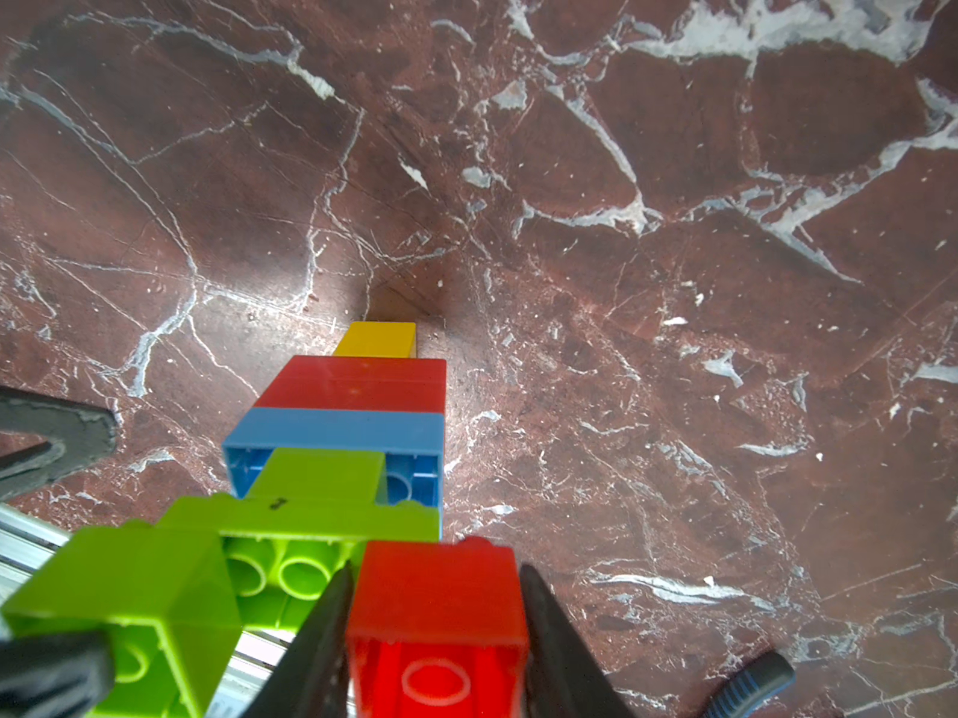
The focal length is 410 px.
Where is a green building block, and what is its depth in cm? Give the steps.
Pixel: (139, 582)
Endpoints: (71, 538), (214, 691)
Span in the image = √((214 - 71)² + (691 - 538)²) = 209 px
True span ≈ 4.2 cm
Depth = focal length × true span / span in the image = 410 × 4.2 / 209 = 8.2 cm
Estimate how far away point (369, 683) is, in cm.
7.3
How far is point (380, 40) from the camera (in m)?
0.163
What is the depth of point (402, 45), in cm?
16.3
